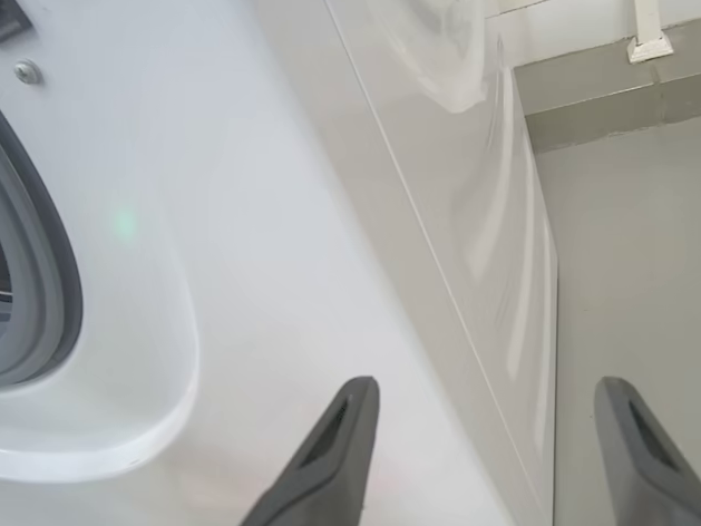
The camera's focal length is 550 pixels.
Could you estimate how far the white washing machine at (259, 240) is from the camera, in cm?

I'd say 23.3 cm.

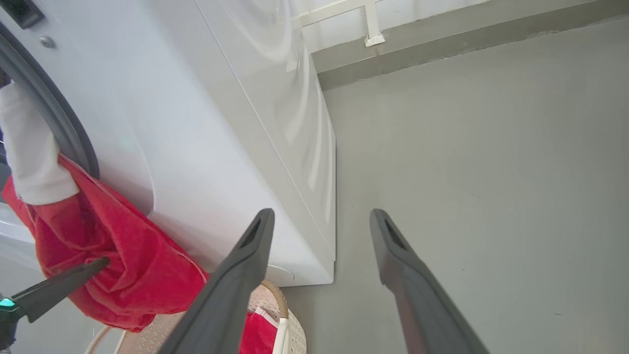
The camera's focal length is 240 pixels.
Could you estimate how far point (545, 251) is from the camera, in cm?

I'd say 38.9 cm.

